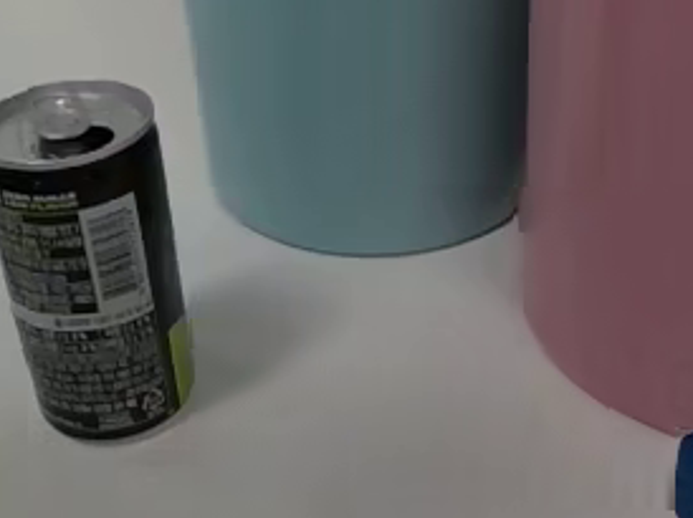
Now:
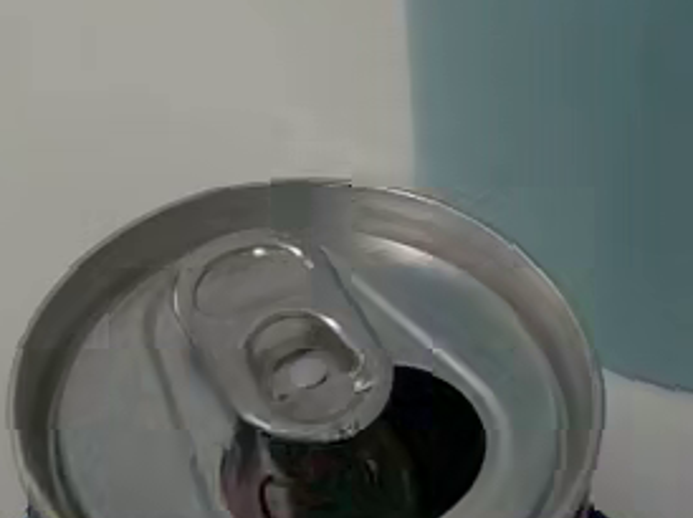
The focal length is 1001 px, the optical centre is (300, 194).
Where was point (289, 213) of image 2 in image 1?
[88, 93]
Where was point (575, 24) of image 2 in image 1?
[243, 53]
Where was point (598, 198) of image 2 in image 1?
[267, 143]
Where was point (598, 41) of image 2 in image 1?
[252, 60]
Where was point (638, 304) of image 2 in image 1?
[294, 202]
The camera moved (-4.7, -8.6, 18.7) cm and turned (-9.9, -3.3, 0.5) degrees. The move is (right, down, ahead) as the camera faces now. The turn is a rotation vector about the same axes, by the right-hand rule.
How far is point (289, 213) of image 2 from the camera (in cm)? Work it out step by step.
Same point in image 1: (88, 93)
Lens distortion: small
Without the rotation = (88, 93) rotated by (9.9, 3.3, -0.5) degrees = (140, -83)
Shift in y = -83 - 213 = -296 px
Pixels from centre = -83 - 194 = -277 px
Depth = (focal length × move down - pixels from centre × move ahead) / shift = (1001 × (-8.6) - (-277) × 18.7) / (-296) = (-8608.6 - (-5179.9)) / (-296) = -3428.7 / (-296) = 11.6 cm
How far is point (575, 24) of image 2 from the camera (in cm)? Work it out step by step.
Same point in image 1: (243, 53)
Lens distortion: small
Without the rotation = (243, 53) rotated by (9.9, 3.3, -0.5) degrees = (298, -129)
Shift in x = 298 - 575 = -277 px
Pixels from centre = 298 - 300 = -2 px
Depth = (focal length × move right - pixels from centre × move ahead) / shift = (1001 × (-4.7) - (-2) × 18.7) / (-277) = (-4704.7 - (-37.4)) / (-277) = -4667.3 / (-277) = 16.8 cm
